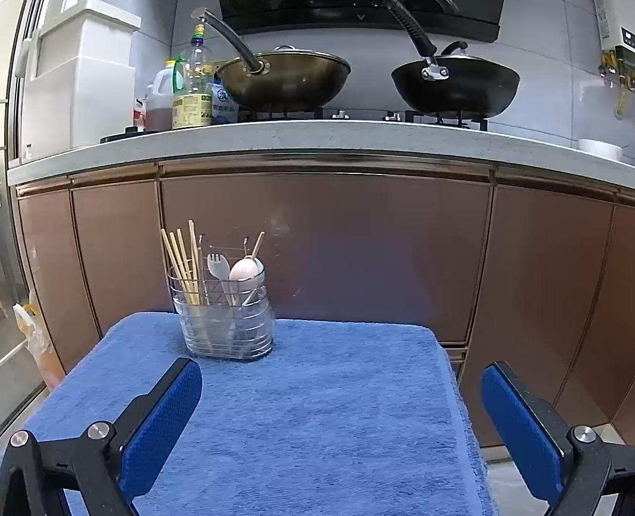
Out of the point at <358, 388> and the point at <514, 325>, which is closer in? the point at <358, 388>
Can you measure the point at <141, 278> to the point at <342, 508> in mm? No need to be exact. 556 mm
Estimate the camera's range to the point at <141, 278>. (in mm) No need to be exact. 599 mm
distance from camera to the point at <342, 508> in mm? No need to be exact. 239 mm
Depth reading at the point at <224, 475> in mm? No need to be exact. 275 mm
